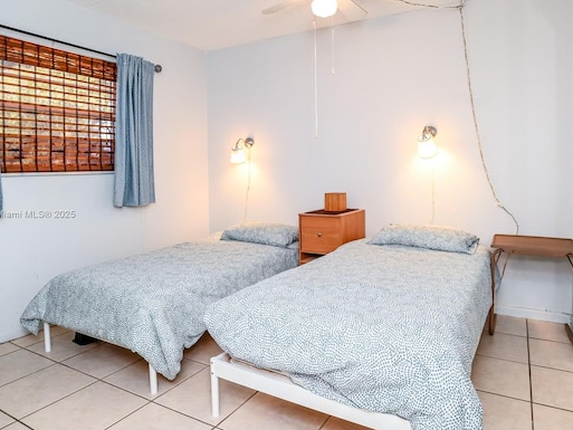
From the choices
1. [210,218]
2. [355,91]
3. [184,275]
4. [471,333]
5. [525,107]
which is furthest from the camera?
[210,218]

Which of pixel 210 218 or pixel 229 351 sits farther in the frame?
pixel 210 218

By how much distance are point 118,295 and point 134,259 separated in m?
0.67

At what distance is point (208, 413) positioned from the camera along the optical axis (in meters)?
2.02

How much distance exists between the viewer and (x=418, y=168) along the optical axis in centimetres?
343

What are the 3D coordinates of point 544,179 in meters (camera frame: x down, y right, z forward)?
(-0.26, 1.84, 3.01)

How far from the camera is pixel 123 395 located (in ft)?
7.20

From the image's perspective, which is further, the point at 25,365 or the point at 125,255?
the point at 125,255

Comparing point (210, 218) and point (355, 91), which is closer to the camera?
point (355, 91)

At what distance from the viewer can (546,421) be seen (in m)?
1.89

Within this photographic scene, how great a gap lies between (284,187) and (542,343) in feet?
7.94

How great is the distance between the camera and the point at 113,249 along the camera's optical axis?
3.57m

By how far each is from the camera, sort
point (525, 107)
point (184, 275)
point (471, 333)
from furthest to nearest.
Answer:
point (525, 107), point (184, 275), point (471, 333)

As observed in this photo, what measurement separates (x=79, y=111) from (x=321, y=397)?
9.12 feet

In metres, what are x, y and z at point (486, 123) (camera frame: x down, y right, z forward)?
(-0.69, 1.50, 3.17)

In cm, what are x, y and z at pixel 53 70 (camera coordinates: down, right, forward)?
(-103, -167, 305)

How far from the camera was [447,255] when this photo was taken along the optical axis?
2.78 meters

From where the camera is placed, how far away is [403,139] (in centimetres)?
348

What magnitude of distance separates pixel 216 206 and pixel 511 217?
279cm

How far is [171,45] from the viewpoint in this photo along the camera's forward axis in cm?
401

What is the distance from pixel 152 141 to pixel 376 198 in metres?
2.04

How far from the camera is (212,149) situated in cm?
447

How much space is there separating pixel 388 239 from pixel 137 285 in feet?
5.73
